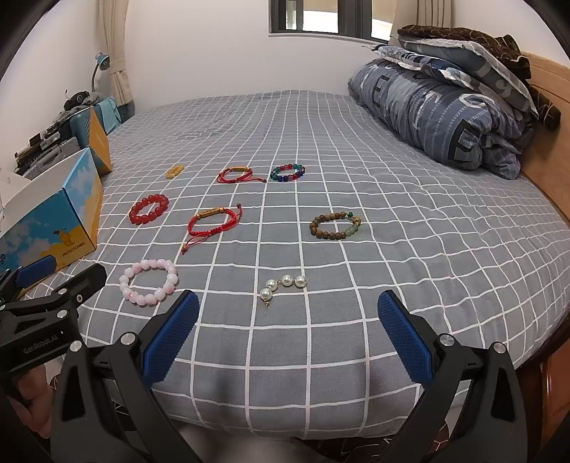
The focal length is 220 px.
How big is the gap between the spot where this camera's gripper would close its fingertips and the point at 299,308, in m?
0.072

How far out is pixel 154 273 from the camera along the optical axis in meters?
0.214

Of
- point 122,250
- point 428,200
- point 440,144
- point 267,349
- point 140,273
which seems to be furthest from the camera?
point 440,144

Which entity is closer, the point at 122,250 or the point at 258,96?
the point at 122,250

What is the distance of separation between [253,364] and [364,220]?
9.18 inches

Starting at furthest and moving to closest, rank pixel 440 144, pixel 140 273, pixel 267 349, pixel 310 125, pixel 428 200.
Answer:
1. pixel 310 125
2. pixel 440 144
3. pixel 428 200
4. pixel 140 273
5. pixel 267 349

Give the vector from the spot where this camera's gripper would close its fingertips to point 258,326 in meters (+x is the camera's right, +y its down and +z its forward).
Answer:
(-0.030, 0.046, 0.049)

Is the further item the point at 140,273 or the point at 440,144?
the point at 440,144

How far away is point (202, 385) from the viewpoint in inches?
5.29

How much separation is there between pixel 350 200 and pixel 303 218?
0.088 meters

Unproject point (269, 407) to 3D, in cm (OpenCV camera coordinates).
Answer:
(-1.6, 13.3, 12.6)

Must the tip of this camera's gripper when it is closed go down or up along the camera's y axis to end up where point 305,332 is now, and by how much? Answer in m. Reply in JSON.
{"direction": "down", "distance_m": 0.049}

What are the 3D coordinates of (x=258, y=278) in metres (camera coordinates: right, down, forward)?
(-0.034, 0.047, 0.221)

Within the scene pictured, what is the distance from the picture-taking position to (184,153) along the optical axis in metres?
0.533

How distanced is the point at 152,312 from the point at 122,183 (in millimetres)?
400

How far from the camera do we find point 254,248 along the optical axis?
0.254 meters

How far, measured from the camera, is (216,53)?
0.900m

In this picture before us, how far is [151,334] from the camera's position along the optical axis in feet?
0.217

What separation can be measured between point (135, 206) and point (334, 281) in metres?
0.347

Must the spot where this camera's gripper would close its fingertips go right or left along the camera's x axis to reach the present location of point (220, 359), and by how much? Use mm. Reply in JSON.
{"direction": "left", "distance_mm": 60}

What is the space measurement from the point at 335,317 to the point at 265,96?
1.197 meters

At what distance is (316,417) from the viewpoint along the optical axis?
0.392ft

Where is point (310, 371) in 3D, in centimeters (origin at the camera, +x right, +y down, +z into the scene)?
(1.5, 11.0, 14.9)

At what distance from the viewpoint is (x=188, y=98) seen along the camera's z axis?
1.069 meters

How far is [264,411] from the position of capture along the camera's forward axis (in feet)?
0.405

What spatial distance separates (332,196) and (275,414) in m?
0.302

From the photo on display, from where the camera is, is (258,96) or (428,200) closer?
(428,200)
